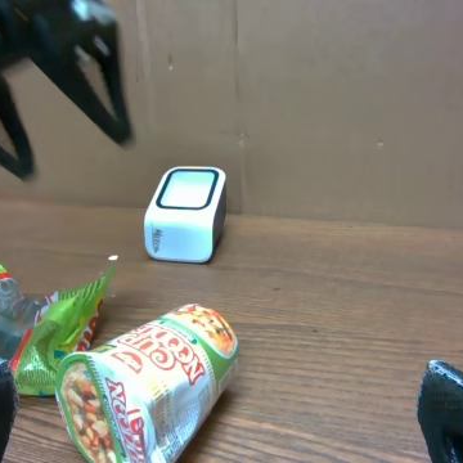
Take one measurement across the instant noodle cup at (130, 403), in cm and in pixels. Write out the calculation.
Physical span ≈ 12.0 cm
Edges: (69, 430), (237, 358)
Apparent span = √((237 - 69)² + (430 - 358)²) = 183 px
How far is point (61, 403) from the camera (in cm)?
26.6
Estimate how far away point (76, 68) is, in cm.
24.4
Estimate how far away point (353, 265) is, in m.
0.501
